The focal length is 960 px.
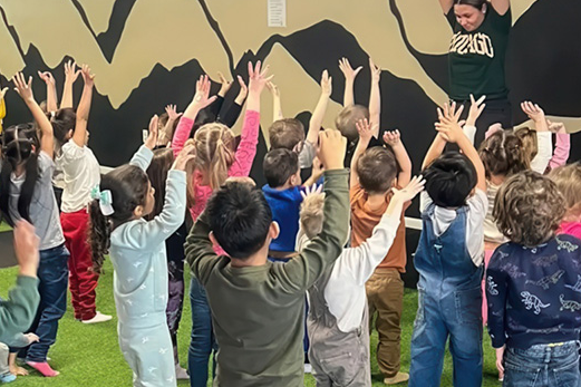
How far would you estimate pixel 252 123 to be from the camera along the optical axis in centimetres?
428

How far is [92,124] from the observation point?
1133cm

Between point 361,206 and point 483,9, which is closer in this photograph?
point 361,206

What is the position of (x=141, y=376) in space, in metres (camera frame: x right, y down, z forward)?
(-0.59, 0.72, 3.70)

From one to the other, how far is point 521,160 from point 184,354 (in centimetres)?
207

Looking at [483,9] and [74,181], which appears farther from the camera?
[483,9]

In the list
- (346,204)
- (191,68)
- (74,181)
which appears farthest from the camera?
(191,68)

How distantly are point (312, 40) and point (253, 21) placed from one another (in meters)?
0.82

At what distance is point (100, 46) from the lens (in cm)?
1110

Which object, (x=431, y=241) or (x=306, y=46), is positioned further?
(x=306, y=46)

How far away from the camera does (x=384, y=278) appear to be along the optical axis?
15.4ft

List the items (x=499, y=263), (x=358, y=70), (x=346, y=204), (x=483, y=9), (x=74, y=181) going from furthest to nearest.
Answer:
(x=358, y=70)
(x=483, y=9)
(x=74, y=181)
(x=499, y=263)
(x=346, y=204)

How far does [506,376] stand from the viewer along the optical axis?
353cm

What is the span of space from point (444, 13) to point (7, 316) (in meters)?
5.61

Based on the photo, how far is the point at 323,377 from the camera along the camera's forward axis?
3.56m

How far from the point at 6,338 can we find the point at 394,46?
5790 mm

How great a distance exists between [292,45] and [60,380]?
4.80m

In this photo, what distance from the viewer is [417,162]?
316 inches

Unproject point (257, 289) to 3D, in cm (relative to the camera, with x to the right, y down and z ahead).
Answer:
(-10, 27, 271)

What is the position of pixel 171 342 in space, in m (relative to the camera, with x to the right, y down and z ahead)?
(-0.47, 0.59, 3.74)

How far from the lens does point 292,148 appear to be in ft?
16.0

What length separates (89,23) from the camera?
11.2 m

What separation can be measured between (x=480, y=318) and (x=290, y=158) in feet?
3.37
